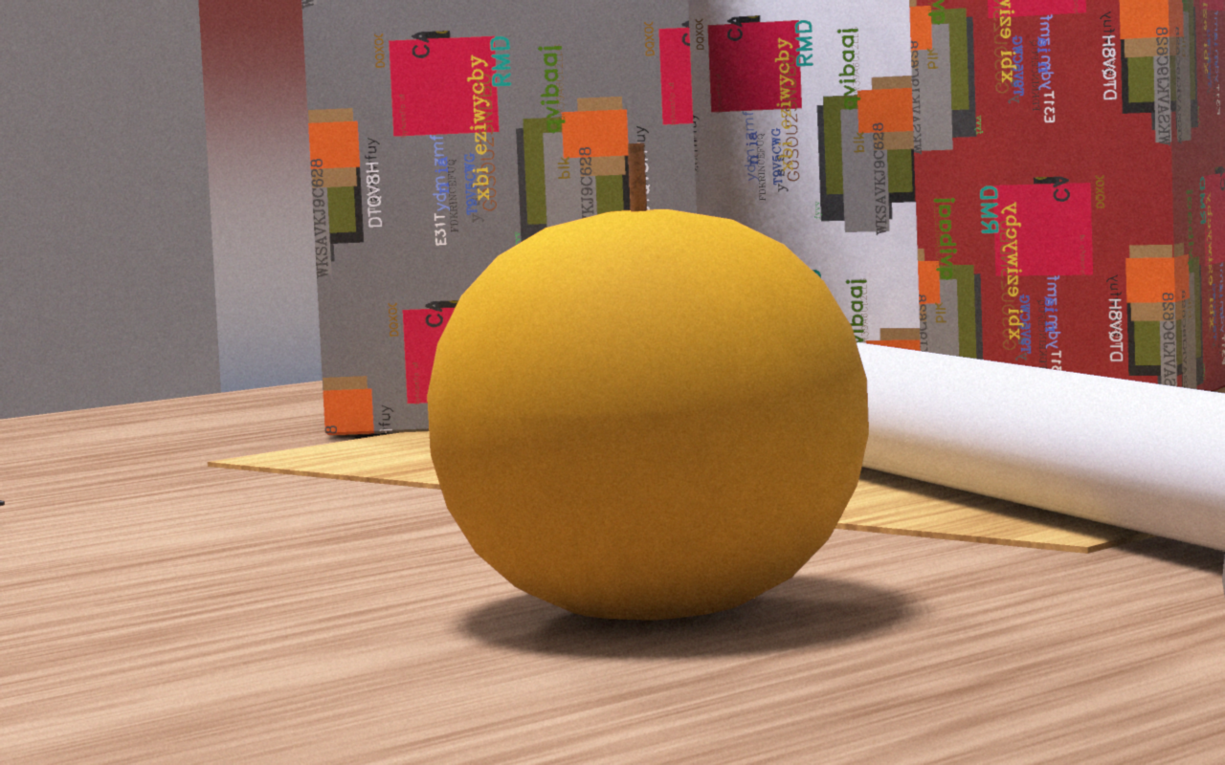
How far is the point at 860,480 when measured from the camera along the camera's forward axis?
0.538 m

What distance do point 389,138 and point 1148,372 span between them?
0.624 feet

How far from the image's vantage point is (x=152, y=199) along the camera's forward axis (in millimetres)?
6140

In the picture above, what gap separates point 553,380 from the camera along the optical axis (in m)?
0.376

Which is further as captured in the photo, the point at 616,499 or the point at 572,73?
the point at 572,73

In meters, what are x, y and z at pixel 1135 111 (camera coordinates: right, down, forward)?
(0.123, -0.064, 0.635)

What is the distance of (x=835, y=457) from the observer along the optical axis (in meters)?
0.388

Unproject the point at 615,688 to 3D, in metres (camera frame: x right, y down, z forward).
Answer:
(0.000, 0.041, 0.357)

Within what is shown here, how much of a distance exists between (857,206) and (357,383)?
0.511 ft

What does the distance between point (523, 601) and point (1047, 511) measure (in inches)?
4.41

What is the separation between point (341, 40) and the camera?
646 mm

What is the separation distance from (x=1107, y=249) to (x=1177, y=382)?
36 millimetres

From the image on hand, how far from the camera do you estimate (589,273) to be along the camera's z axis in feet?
1.253

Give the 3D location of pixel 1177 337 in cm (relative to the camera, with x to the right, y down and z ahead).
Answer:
(13.4, -1.1, 63.8)

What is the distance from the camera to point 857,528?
1.578 ft

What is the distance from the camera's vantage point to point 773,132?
2.413 ft

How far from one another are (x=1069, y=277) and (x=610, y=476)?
0.296m

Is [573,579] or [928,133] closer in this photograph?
[573,579]

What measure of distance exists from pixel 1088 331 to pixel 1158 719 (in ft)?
1.076

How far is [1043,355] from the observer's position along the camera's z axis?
652mm
